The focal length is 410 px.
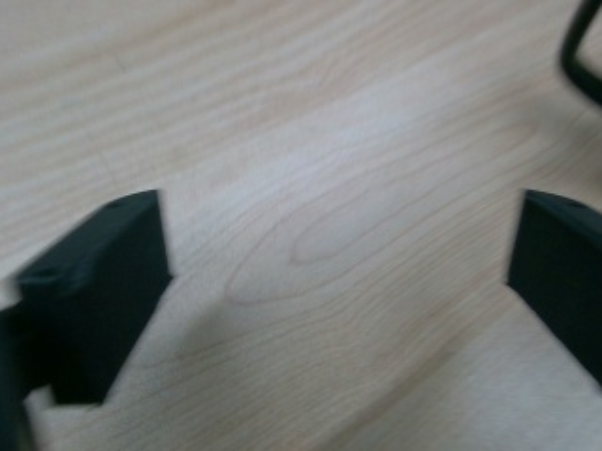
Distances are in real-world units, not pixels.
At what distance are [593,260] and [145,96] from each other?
5.71 inches

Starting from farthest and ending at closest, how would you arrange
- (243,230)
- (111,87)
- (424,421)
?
(111,87) → (243,230) → (424,421)

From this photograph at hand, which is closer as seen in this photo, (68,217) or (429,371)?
(429,371)

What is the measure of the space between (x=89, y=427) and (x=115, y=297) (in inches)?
1.84

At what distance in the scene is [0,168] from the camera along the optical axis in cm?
13.4

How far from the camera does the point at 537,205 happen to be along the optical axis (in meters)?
0.082

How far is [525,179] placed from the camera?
0.136m

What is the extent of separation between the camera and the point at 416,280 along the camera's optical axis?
118 millimetres

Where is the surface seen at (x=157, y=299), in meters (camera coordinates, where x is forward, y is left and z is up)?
(0.090, 0.031, -0.016)

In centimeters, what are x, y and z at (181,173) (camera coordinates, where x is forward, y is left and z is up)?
(13.5, 3.9, 1.7)

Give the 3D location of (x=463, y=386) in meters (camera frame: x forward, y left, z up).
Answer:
(0.104, -0.042, -0.042)

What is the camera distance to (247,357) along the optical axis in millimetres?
107

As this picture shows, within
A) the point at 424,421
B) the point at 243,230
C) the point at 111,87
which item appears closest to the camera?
the point at 424,421

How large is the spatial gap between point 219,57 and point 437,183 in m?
0.097

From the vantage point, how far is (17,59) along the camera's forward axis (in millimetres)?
159

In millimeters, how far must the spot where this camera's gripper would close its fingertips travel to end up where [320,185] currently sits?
28

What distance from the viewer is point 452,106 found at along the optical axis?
15.2 cm

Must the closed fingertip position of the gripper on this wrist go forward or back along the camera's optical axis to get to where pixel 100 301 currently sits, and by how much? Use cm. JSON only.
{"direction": "back", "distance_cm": 3.8}

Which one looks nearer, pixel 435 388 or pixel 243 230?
pixel 435 388

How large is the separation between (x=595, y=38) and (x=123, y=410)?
0.227m

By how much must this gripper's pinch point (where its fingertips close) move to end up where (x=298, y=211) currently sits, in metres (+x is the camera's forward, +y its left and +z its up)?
(0.021, 0.010, 0.000)

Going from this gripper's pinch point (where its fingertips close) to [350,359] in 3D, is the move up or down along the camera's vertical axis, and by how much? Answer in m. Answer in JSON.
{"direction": "down", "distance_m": 0.040}

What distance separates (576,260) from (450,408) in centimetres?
5.2

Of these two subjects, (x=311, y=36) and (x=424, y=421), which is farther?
(x=311, y=36)

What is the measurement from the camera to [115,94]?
0.495 ft

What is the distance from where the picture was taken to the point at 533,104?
153 mm

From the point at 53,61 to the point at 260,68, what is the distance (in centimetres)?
7.9
